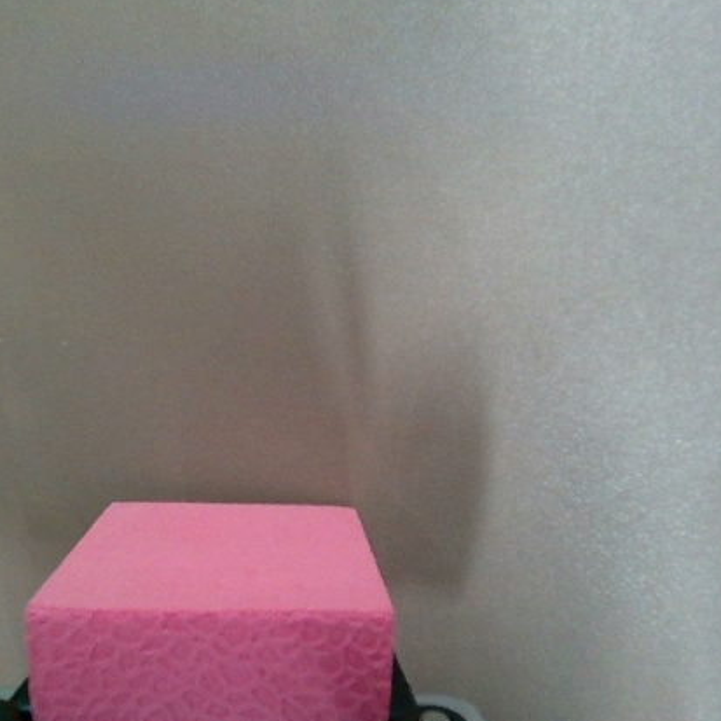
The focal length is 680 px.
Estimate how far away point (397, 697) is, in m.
0.12
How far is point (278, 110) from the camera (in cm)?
15.0
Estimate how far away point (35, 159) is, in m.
0.17
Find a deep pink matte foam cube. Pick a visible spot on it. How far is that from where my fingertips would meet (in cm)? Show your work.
Where the fingertips would meet: pixel (228, 675), depth ≈ 16.4 cm
Deep pink matte foam cube: pixel (213, 639), depth ≈ 10.7 cm
Forward = object depth - fingertip depth = 10.7 - 16.4 = -5.7 cm
Right of the fingertips ≈ 0.1 cm
Down from the fingertips ≈ -2.7 cm
Straight-line distance = √(forward² + right² + down²) = √((-5.7)² + 0.1² + (-2.7)²) = 6.3 cm
